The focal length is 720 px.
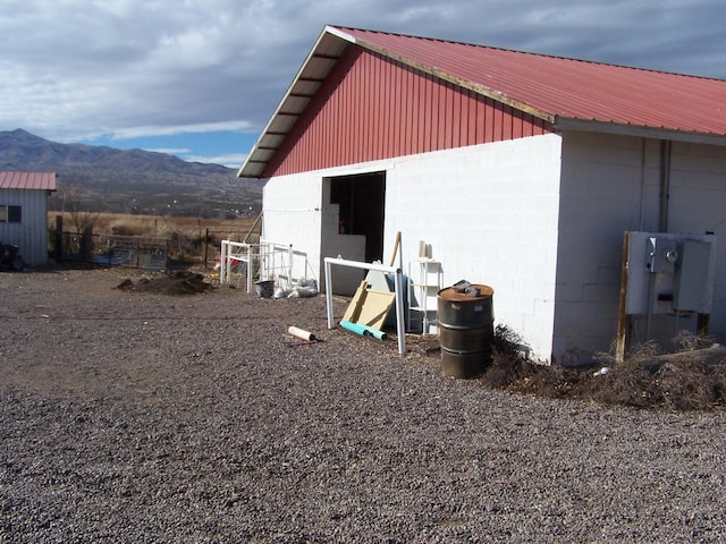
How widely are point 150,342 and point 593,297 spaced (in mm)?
6489

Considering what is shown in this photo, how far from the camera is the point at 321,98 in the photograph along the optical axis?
1706 centimetres

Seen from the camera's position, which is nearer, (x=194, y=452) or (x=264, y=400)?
(x=194, y=452)

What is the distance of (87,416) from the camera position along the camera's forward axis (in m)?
6.84

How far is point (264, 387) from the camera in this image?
8.18 metres

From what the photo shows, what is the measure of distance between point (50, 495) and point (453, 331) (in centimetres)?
512

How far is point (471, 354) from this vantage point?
8766 mm

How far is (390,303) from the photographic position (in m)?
12.0

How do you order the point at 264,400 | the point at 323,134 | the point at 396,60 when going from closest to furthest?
the point at 264,400
the point at 396,60
the point at 323,134

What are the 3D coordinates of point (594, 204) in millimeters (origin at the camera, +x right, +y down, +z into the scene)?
(2920, -850, 9016)

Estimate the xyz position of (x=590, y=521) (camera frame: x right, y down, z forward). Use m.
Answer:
(1.46, 1.60, 4.59)

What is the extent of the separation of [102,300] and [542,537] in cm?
1354

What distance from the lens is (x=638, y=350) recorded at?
8.49 meters

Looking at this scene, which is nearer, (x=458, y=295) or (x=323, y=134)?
(x=458, y=295)

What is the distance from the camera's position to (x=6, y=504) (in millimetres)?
4672

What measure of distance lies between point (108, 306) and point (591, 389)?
10.5m

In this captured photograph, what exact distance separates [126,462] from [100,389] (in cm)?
264

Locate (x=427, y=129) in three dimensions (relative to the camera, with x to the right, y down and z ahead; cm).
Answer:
(110, -244, 1227)

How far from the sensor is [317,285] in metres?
17.5

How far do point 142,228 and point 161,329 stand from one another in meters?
29.2

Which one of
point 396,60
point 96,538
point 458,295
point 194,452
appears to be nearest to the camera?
point 96,538

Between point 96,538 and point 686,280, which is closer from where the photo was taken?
point 96,538

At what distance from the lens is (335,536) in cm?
432
